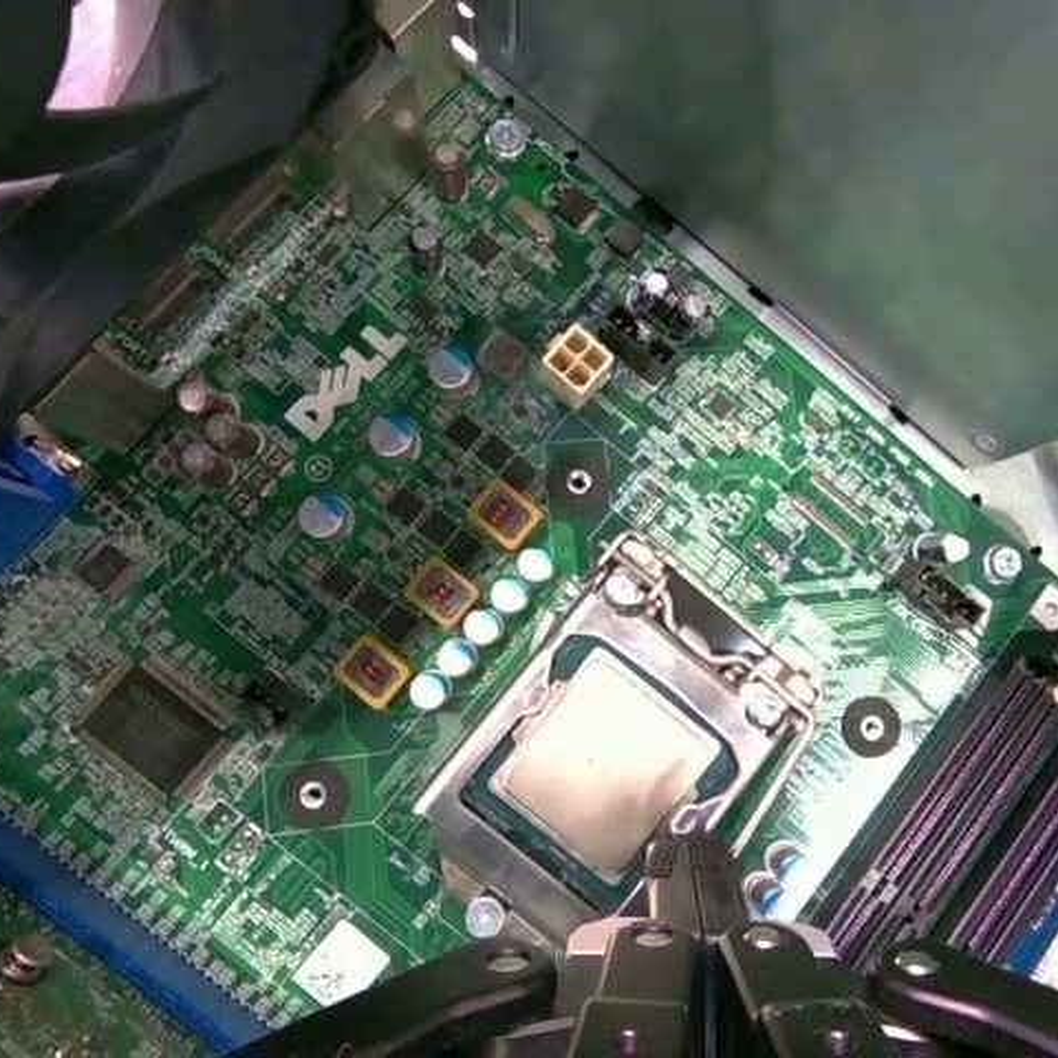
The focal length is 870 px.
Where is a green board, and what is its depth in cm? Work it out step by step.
Position in the image: (741, 463)
Edges: (183, 953), (720, 291)
Apparent size = sqrt((720 - 183)**2 + (953 - 291)**2) = 852 px
True size ~ 15.9 cm
Distance = focal length * true size / apparent size = 870 * 15.9 / 852 = 16.2 cm
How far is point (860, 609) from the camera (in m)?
0.175
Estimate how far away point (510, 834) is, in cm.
15.9
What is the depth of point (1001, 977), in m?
0.098
